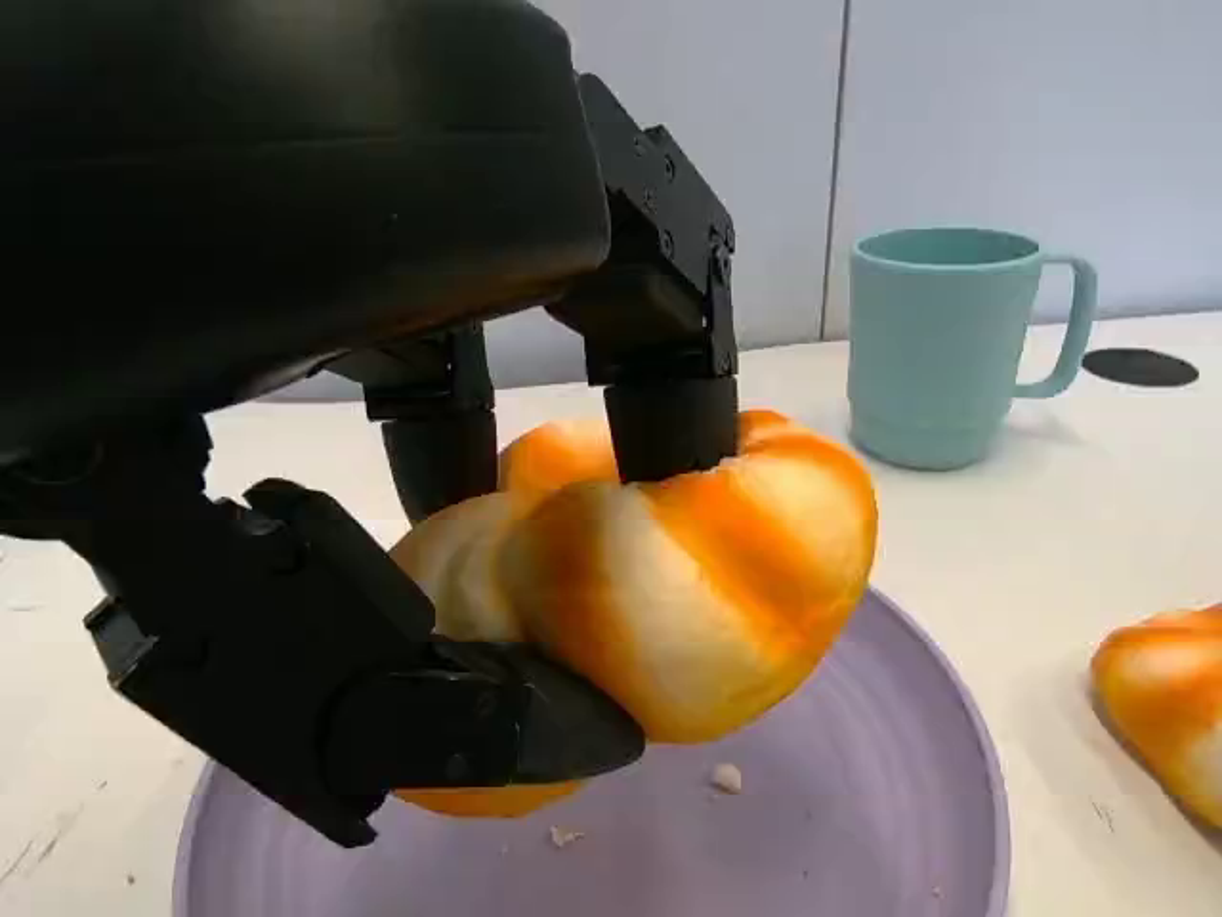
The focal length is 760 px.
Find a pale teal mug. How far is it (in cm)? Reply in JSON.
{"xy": [944, 297], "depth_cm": 30.8}
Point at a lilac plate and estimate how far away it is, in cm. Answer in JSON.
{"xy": [867, 812], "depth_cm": 19.5}
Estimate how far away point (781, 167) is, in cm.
44.8
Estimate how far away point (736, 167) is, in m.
0.45
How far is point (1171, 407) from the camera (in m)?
0.40
